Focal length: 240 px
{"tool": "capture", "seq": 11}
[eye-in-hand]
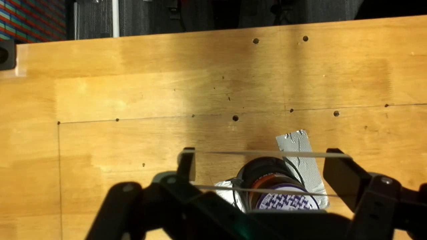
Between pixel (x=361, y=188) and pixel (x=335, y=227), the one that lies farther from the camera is pixel (x=361, y=188).
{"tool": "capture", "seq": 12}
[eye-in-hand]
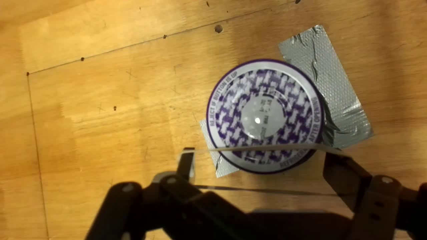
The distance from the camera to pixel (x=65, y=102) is 350 mm.
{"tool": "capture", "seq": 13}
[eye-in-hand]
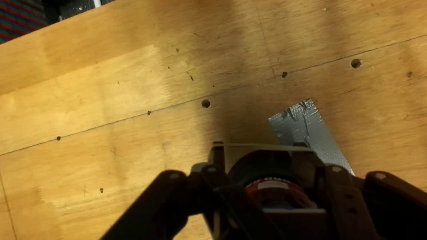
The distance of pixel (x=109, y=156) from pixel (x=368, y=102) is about 298 mm.
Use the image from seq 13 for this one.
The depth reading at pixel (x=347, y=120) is 252 mm.
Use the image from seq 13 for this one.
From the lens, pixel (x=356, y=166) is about 251 mm away.
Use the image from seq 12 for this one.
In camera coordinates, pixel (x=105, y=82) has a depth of 332 mm.
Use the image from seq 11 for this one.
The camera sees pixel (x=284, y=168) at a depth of 356 mm.
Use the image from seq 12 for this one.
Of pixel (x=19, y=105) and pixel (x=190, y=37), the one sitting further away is pixel (x=19, y=105).
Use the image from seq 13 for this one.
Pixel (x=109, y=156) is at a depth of 302 mm.
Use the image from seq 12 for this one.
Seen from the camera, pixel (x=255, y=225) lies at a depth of 76 mm.
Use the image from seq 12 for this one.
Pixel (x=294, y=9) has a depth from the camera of 267 mm.
